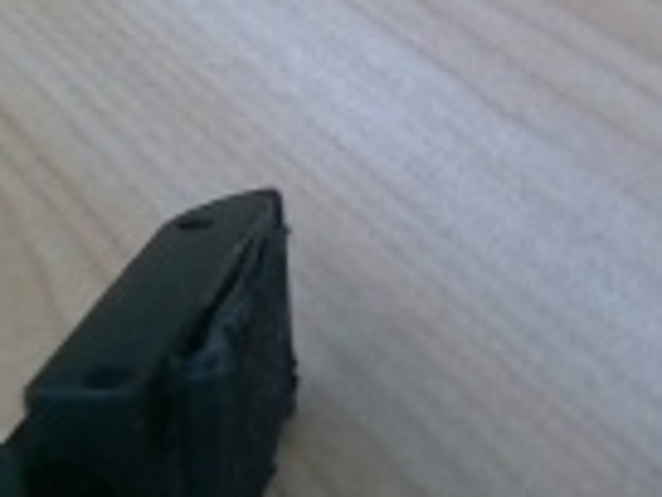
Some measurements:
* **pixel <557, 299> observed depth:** 11 centimeters
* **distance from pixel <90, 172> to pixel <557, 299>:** 5 centimeters
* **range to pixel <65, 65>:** 13 centimeters
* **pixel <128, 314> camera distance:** 8 centimeters
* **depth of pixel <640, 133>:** 12 centimeters
